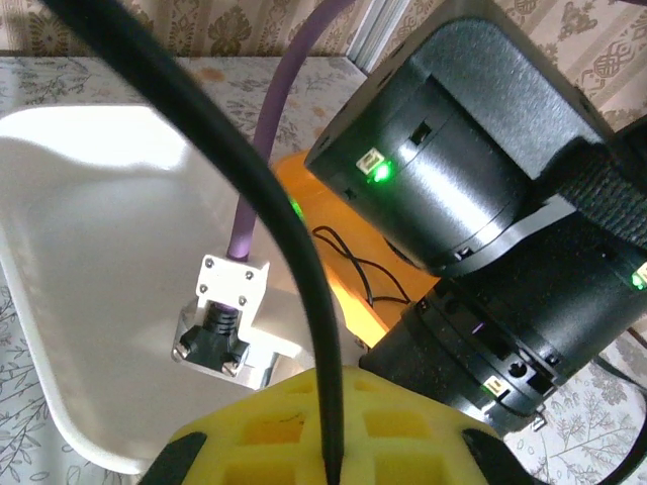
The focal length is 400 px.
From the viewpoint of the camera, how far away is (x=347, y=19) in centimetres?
64.6

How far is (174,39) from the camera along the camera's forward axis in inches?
18.46

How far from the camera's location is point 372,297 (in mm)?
361

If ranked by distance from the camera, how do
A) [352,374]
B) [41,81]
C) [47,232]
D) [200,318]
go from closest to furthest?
[352,374] < [200,318] < [47,232] < [41,81]

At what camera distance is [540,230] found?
12.7 cm

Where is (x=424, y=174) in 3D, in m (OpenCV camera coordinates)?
(0.026, -0.019, 0.107)

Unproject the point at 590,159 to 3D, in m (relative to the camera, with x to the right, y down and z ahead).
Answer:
(0.068, -0.022, 0.101)

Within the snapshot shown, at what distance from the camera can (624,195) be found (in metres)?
0.10

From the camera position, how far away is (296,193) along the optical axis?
0.38m

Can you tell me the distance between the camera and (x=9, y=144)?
0.809ft

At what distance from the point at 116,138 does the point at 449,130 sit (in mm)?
281

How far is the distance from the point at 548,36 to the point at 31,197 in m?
0.63

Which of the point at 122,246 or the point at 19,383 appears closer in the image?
the point at 19,383

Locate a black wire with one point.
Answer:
(293, 232)

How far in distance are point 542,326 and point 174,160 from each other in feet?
1.00

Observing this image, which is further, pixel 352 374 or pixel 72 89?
pixel 72 89

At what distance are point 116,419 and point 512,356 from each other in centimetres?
21.3

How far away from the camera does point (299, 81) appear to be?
563 mm
